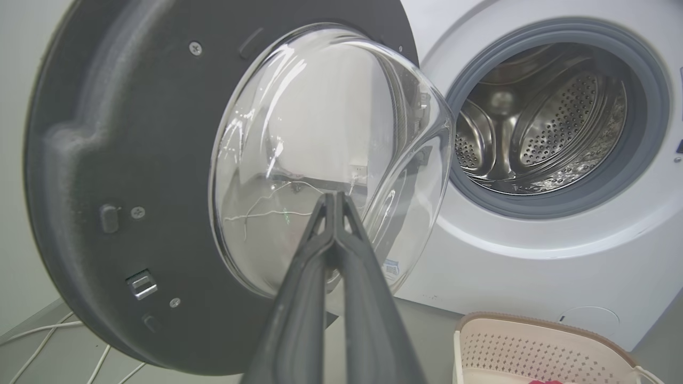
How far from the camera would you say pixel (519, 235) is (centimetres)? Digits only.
52.7
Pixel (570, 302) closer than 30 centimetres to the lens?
no
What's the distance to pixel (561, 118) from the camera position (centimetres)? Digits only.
71.9
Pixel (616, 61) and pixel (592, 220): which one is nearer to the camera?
pixel (616, 61)
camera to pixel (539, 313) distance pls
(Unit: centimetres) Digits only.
57.1
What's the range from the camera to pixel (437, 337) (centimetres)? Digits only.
62.3
